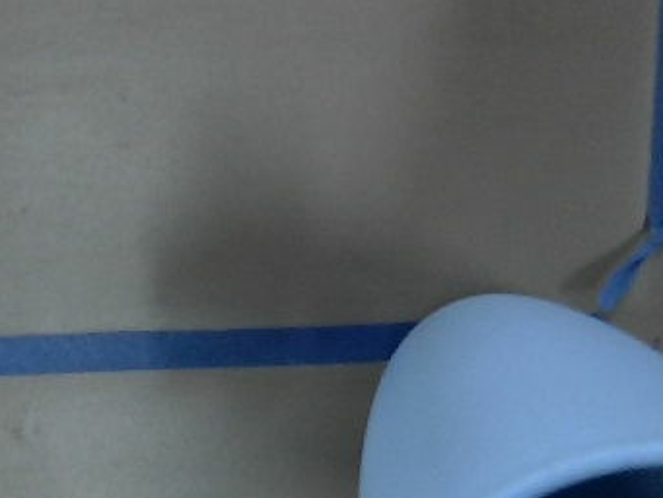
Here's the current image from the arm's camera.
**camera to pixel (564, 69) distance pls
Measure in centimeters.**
about 20.5 cm

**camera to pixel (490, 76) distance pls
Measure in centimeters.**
about 20.5 cm

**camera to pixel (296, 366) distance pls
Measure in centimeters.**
about 22.1 cm

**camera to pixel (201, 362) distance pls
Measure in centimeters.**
about 21.9 cm

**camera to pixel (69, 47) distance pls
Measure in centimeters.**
about 20.0 cm

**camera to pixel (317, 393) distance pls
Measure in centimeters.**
about 22.3 cm

